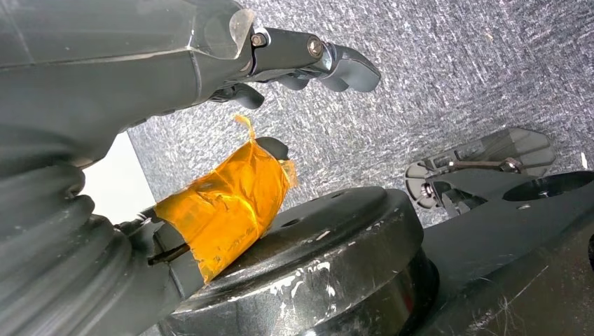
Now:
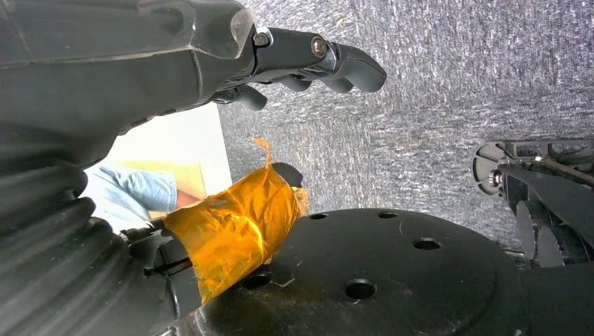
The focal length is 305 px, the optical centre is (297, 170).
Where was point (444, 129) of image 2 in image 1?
[378, 165]
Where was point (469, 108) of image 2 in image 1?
[391, 142]
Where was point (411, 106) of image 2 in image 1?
[344, 154]
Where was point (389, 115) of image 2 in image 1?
[328, 167]
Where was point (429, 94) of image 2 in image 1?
[356, 140]
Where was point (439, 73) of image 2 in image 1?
[358, 121]
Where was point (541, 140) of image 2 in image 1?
[449, 150]
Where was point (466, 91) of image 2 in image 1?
[384, 129]
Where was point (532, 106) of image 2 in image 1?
[436, 127]
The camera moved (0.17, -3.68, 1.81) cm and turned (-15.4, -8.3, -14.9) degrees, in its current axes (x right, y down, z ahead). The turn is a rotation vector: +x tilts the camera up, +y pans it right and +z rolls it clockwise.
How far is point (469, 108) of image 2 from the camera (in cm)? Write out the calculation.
Same point in image 1: (391, 142)
Lens distortion: small
With the camera's turn undone = (391, 142) rotated by (15.4, 8.3, 14.9) degrees = (464, 87)
Disparity in y = 87 - 108 = -21 px
Pixels from centre = 87 - 170 = -83 px
Depth = (focal length * move down - pixels from centre * move ahead) / disparity = (305 * (-3.68) - (-83) * 1.81) / (-21) = (-1122.4 - (-150.23)) / (-21) = -972.17 / (-21) = 46.3 cm
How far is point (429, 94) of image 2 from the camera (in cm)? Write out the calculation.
Same point in image 1: (356, 140)
Lens distortion: small
With the camera's turn undone = (356, 140) rotated by (15.4, 8.3, 14.9) degrees = (426, 75)
Disparity in y = 75 - 94 = -19 px
Pixels from centre = 75 - 170 = -95 px
Depth = (focal length * move down - pixels from centre * move ahead) / disparity = (305 * (-3.68) - (-95) * 1.81) / (-19) = (-1122.4 - (-171.95)) / (-19) = -950.45 / (-19) = 50.0 cm
